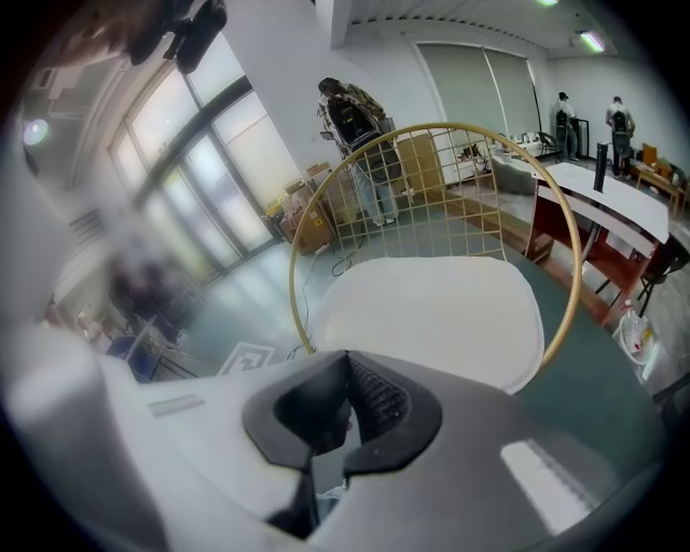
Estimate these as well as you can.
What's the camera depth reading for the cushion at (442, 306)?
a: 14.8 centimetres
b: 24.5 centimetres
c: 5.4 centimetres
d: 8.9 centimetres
b
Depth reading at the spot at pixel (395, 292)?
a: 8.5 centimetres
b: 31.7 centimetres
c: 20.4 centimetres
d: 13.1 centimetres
b
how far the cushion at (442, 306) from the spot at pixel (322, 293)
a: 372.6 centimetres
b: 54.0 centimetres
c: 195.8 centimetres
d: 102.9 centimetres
d
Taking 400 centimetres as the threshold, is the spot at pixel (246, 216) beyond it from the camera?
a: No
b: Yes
a
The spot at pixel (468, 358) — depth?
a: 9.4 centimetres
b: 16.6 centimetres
b
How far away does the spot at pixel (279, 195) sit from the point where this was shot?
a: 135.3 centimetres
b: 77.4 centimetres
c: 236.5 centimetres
c
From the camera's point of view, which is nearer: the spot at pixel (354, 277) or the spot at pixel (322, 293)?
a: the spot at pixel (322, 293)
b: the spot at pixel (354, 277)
b
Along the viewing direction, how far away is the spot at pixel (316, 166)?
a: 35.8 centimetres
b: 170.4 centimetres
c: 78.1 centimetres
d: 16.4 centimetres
b
